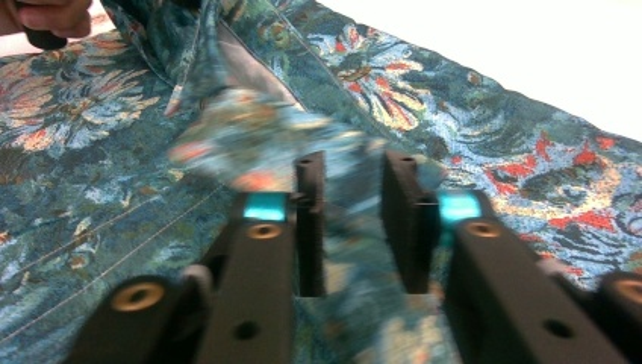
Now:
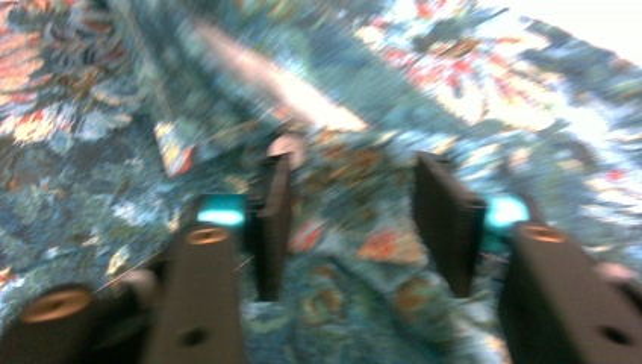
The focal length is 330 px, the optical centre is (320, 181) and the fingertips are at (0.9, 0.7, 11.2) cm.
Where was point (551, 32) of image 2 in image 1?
[427, 58]
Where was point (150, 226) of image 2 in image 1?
[110, 204]
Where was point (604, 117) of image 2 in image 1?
[456, 120]
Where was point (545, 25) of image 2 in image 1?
[425, 52]
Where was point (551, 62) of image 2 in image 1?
[423, 81]
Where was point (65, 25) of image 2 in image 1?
[72, 69]
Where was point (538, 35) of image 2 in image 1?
[416, 61]
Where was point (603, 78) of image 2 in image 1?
[458, 91]
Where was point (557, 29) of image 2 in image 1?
[431, 56]
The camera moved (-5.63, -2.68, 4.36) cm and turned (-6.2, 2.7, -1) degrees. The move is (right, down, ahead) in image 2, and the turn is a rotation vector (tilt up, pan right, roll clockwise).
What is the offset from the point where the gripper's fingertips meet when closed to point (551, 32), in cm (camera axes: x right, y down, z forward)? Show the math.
Match in image 1: (427, 58)
Lens distortion: small
Corrected for the turn = (427, 58) rotated by (6.2, -2.7, 1) degrees = (417, 19)
Disparity in x = 417 - 551 = -134 px
Pixels from centre = 417 - 320 = 97 px
Depth = (focal length × move right - pixels from centre × move ahead) / disparity = (330 × (-5.63) - 97 × 4.36) / (-134) = (-1857.9 - 422.92) / (-134) = -2280.82 / (-134) = 17.0 cm
Right of the camera = (x - centre x) × depth / focal length = (551 - 320) × 17.0 / 330 = 11.9 cm
Down from the camera = (y - centre y) × depth / focal length = (32 - 181) × 17.0 / 330 = -7.7 cm
From the fingertips = (right, down, depth) - fingertips = (11.9, -7.7, 17.0) - (0.9, 0.7, 11.2) = (11.0, -8.4, 5.8) cm
Would closing now pinch that exact spot? no
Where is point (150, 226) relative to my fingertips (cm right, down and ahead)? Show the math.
Match in image 1: (110, 204)
Lens distortion: small
Corrected for the turn = (110, 204) rotated by (6.2, -2.7, 1) degrees = (88, 164)
Disparity in x = 88 - 150 = -62 px
Pixels from centre = 88 - 320 = -232 px
Depth = (focal length × move right - pixels from centre × move ahead) / disparity = (330 × (-5.63) - (-232) × 4.36) / (-62) = (-1857.9 - (-1011.52)) / (-62) = -846.38 / (-62) = 13.7 cm
Right of the camera = (x - centre x) × depth / focal length = (150 - 320) × 13.7 / 330 = -7.1 cm
Down from the camera = (y - centre y) × depth / focal length = (226 - 181) × 13.7 / 330 = 1.9 cm
From the fingertips = (right, down, depth) - fingertips = (-7.1, 1.9, 13.7) - (0.9, 0.7, 11.2) = (-8.0, 1.2, 2.5) cm
Would closing now pinch that exact spot? no
